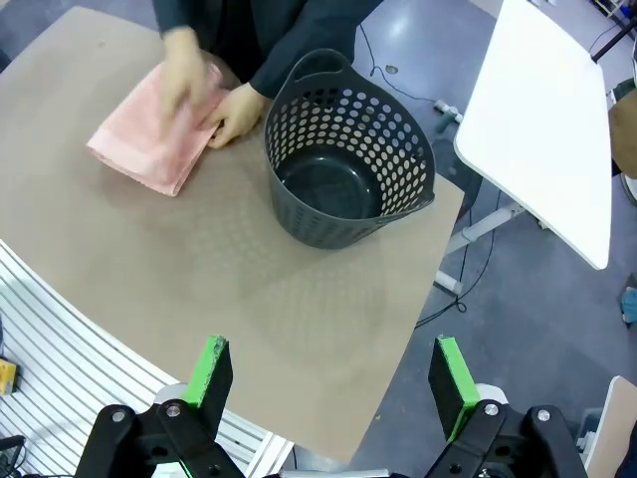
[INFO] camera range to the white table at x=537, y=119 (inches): 35
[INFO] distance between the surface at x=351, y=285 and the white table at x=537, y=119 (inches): 31
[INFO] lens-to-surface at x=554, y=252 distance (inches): 70
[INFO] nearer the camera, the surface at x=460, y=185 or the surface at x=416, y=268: surface at x=416, y=268
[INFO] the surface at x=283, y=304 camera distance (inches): 24
